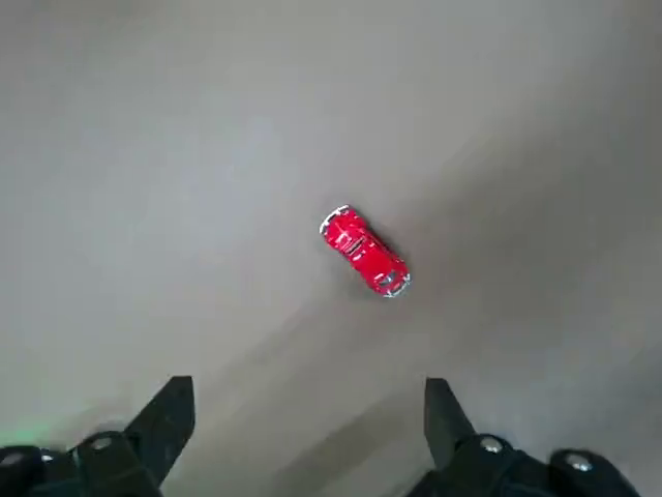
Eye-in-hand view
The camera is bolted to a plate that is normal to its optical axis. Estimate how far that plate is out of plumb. 80 deg
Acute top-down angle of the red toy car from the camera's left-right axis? 45 deg
